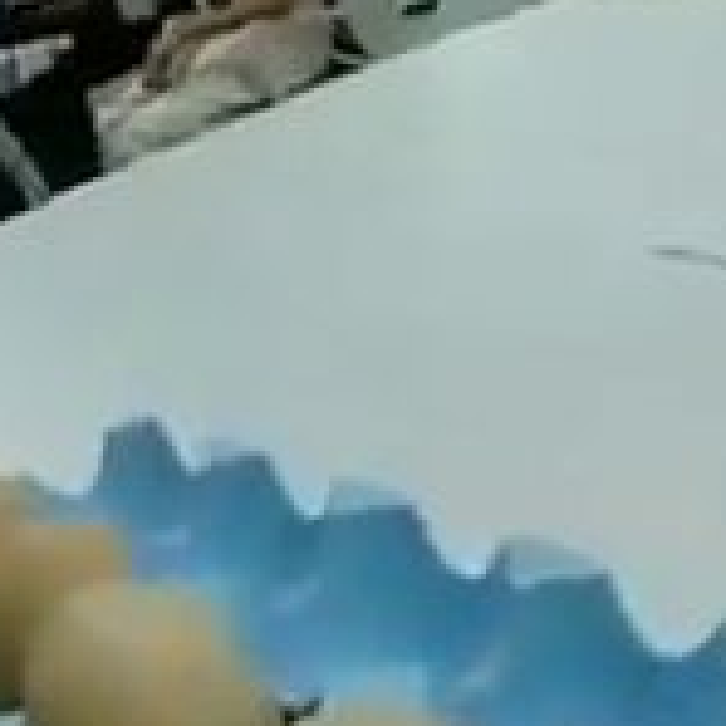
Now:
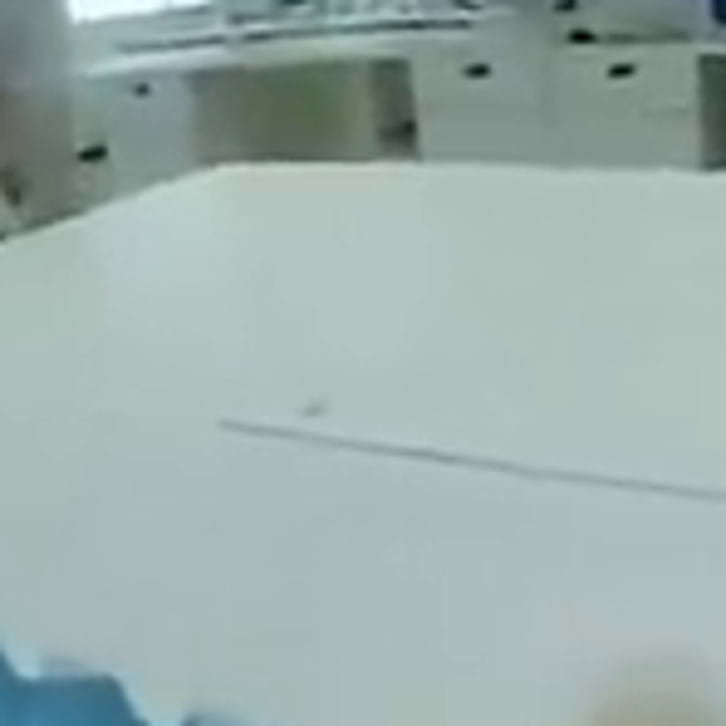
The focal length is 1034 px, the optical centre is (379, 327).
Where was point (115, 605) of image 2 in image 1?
[557, 470]
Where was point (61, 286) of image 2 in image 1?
[425, 112]
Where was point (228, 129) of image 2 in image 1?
out of view
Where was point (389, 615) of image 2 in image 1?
out of view
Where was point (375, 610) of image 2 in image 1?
out of view
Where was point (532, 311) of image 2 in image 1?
out of view
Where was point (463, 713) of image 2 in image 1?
out of view
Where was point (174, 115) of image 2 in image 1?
out of view
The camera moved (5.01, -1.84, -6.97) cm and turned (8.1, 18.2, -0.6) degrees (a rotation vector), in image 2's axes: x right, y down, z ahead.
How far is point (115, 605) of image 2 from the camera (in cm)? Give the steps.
Match in image 1: (557, 470)
Lens distortion: too large to triangulate
Estimated depth ≈ 33.0 cm
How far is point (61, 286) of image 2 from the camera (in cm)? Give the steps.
Match in image 1: (425, 112)
Lens distortion: too large to triangulate
Estimated depth ≈ 73.3 cm
